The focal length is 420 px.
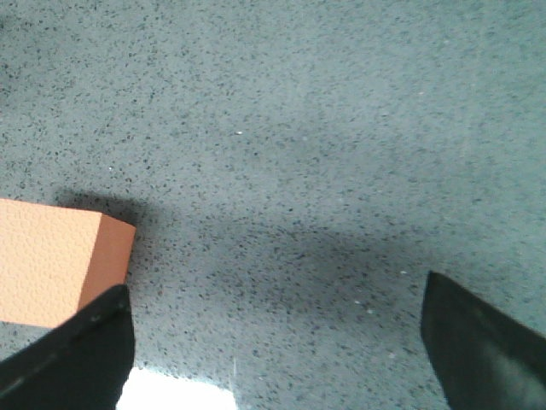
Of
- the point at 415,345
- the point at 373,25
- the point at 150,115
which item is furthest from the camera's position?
the point at 373,25

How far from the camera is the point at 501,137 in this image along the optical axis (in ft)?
0.99

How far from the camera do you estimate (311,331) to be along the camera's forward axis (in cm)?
26.7

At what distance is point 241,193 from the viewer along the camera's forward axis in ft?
0.93

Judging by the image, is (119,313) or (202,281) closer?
(119,313)

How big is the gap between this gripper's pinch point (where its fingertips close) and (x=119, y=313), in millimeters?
42

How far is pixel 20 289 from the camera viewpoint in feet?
0.68

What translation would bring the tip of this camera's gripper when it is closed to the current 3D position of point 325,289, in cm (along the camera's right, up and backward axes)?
(3.3, -2.9, -15.6)

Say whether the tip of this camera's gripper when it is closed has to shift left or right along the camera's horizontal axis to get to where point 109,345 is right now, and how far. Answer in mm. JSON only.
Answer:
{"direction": "left", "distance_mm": 40}

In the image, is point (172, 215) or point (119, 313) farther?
point (172, 215)

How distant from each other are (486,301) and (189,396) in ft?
0.65

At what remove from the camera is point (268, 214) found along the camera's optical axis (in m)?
0.28

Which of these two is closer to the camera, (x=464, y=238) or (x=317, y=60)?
(x=464, y=238)

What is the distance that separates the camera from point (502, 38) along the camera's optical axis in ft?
1.05

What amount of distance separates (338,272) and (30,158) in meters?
0.22

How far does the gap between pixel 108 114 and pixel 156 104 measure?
0.108ft

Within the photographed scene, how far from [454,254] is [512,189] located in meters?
0.06

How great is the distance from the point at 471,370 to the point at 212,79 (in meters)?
0.26

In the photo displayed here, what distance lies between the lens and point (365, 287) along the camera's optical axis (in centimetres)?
27.4

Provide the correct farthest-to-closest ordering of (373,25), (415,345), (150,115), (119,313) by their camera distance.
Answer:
(373,25)
(150,115)
(415,345)
(119,313)

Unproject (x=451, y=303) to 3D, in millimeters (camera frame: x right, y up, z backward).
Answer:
(42, -25, -97)

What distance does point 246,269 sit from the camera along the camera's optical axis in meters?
0.27

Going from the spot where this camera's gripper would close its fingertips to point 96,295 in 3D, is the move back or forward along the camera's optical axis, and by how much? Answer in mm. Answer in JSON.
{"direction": "forward", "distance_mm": 111}

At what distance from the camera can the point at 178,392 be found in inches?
10.06

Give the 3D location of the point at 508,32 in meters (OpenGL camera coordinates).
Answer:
(0.180, 0.122, -0.320)

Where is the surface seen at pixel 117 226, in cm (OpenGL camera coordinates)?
(-8.8, -1.8, -24.2)
